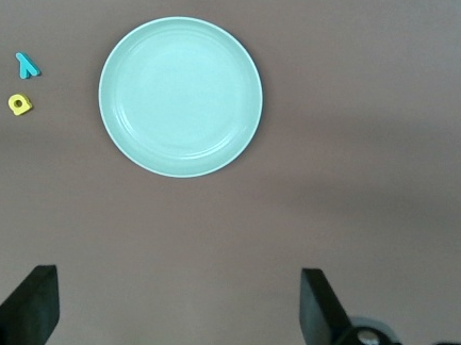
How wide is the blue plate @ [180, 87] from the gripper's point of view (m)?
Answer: Approximately 0.198 meters.
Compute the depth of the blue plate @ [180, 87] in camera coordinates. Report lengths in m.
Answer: Approximately 0.518 meters.
